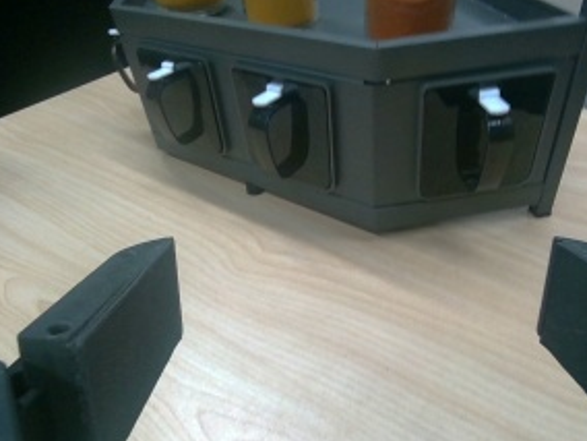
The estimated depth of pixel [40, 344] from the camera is 6.5 cm.
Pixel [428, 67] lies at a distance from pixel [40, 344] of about 27.2 cm.
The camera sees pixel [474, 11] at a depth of 39.3 cm.
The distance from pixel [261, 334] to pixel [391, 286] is 9.9 cm.
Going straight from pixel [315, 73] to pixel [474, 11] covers 19.0 cm.
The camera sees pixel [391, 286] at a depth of 32.2 cm.
